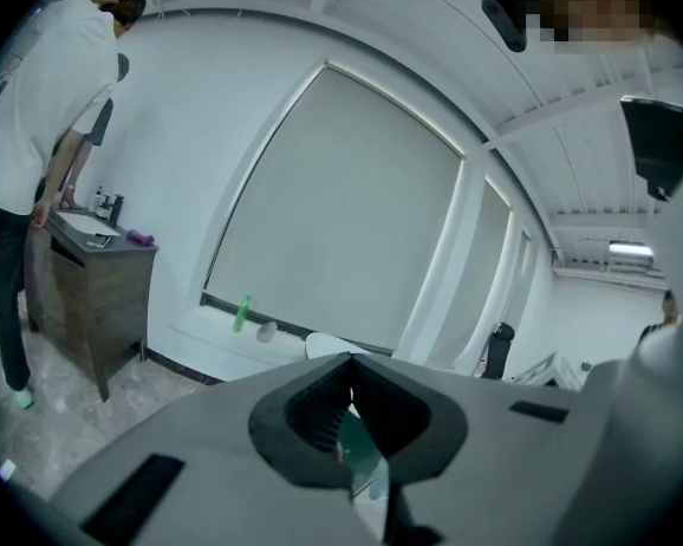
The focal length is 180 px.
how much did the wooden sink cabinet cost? can't tell from a photo
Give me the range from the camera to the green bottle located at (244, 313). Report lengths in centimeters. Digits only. 104
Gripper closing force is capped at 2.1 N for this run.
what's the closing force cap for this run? 2.1 N
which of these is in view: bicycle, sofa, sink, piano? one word sink
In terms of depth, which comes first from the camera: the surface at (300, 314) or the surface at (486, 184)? surface at (300, 314)
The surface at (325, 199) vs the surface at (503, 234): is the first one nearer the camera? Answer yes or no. Yes.
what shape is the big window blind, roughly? roughly rectangular
